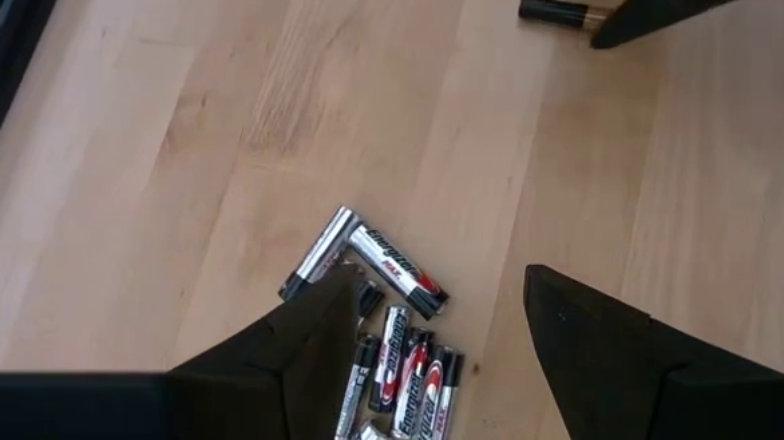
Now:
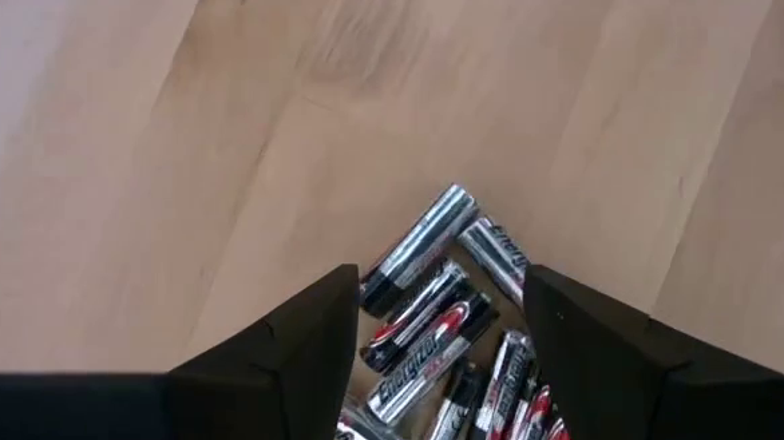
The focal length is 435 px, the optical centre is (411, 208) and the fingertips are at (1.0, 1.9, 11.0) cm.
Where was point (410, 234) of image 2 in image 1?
[315, 245]
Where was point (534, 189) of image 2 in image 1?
[405, 201]
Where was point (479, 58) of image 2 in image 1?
[360, 118]
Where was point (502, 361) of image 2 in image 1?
[388, 329]
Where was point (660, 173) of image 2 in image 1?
[492, 176]
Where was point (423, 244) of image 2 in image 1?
[326, 250]
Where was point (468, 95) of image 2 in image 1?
[355, 143]
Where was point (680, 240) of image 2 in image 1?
[514, 221]
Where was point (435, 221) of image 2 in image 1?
[333, 233]
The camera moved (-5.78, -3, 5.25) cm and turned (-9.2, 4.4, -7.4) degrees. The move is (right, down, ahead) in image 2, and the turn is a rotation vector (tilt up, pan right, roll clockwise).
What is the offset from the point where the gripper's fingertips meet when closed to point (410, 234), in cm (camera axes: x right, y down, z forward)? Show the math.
Same point in image 1: (315, 245)
Lens distortion: small
With the camera's turn undone = (315, 245) rotated by (9.2, -4.4, 7.4) degrees = (280, 160)
Disparity in x = 280 - 410 = -130 px
Pixels from centre = 280 - 411 = -131 px
Depth = (focal length * move right - pixels from centre * move ahead) / disparity = (435 * (-5.78) - (-131) * 5.25) / (-130) = (-2514.3 - (-687.75)) / (-130) = -1826.55 / (-130) = 14.1 cm
Right of the camera = (x - centre x) * depth / focal length = (410 - 411) * 14.1 / 435 = 0.0 cm
Down from the camera = (y - centre y) * depth / focal length = (234 - 208) * 14.1 / 435 = 0.8 cm
Offset = (right, down, depth) - fingertips = (0.0, 0.8, 14.1) - (1.0, 1.9, 11.0) = (-1.0, -1.1, 3.1) cm
Between the fingers? no
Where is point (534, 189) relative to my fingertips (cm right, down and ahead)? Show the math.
Same point in image 1: (405, 201)
Lens distortion: small
With the camera's turn undone = (405, 201) rotated by (9.2, -4.4, 7.4) degrees = (377, 127)
Disparity in x = 377 - 534 = -157 px
Pixels from centre = 377 - 411 = -34 px
Depth = (focal length * move right - pixels from centre * move ahead) / disparity = (435 * (-5.78) - (-34) * 5.25) / (-157) = (-2514.3 - (-178.5)) / (-157) = -2335.8 / (-157) = 14.9 cm
Right of the camera = (x - centre x) * depth / focal length = (534 - 411) * 14.9 / 435 = 4.2 cm
Down from the camera = (y - centre y) * depth / focal length = (189 - 208) * 14.9 / 435 = -0.7 cm
Offset = (right, down, depth) - fingertips = (4.2, -0.7, 14.9) - (1.0, 1.9, 11.0) = (3.2, -2.6, 3.9) cm
Between the fingers? no
